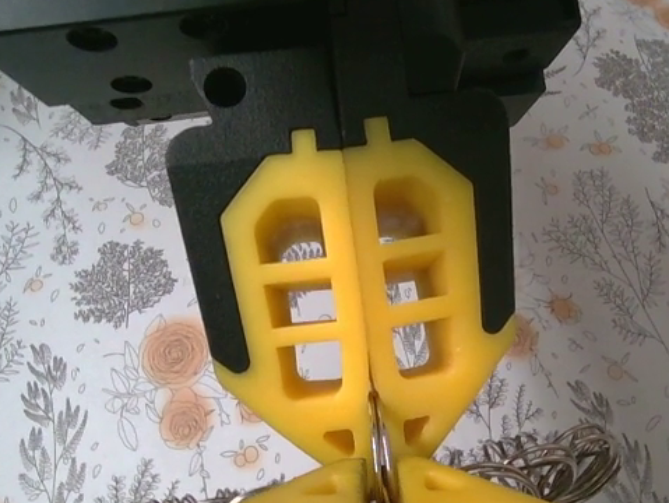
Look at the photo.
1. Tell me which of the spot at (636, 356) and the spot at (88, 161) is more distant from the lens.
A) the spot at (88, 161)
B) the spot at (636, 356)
A
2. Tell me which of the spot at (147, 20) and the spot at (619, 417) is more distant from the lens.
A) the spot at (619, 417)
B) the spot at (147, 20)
A
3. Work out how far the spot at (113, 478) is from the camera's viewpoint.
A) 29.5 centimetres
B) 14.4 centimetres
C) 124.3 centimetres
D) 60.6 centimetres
A
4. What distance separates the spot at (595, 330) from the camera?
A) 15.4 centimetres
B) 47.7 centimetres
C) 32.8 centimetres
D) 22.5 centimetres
C
